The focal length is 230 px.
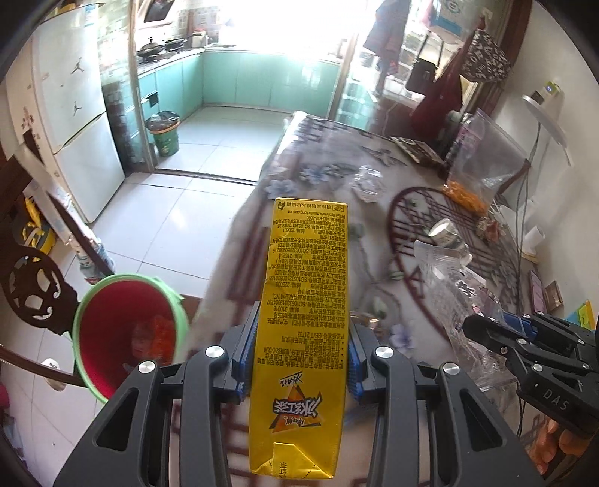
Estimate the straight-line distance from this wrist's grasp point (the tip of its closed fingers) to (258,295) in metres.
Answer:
0.16

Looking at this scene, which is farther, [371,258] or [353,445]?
[371,258]

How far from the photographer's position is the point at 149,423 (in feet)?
0.14

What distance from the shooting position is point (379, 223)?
38.9 centimetres

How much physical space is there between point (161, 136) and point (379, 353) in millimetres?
1956

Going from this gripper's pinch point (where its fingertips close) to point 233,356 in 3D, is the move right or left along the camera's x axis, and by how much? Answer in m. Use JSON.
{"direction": "left", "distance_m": 0.024}

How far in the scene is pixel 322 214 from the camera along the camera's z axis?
0.349 ft

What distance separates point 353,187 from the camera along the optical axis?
435 millimetres

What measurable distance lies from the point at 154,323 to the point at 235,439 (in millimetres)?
332

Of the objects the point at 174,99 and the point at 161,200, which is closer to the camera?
the point at 161,200

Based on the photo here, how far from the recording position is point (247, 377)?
0.08 metres

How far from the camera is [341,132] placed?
22.76 inches

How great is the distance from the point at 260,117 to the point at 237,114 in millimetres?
282

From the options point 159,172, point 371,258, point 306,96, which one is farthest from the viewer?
point 306,96

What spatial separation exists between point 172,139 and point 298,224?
193.4cm

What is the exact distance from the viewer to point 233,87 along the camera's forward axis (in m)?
2.04

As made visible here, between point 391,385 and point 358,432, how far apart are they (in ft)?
0.71

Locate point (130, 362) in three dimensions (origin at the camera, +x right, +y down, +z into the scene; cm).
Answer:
(-38.4, 24.8, 37.0)

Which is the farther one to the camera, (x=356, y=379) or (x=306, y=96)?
(x=306, y=96)

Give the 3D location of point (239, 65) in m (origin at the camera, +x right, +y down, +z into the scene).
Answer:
(-0.658, -2.016, 1.808)

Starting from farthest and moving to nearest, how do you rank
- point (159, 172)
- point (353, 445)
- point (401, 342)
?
point (159, 172), point (401, 342), point (353, 445)

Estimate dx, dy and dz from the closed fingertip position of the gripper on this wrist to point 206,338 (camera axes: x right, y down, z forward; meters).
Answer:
(-0.107, 0.064, 0.106)

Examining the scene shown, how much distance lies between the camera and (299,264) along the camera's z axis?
0.10 m

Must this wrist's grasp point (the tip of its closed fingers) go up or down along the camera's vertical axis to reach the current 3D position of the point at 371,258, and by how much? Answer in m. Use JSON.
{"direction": "up", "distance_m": 0.025}

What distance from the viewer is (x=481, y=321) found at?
0.362 feet

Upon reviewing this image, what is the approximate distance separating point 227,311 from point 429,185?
549 millimetres

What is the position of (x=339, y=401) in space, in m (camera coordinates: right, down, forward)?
(0.015, 0.058, 0.075)
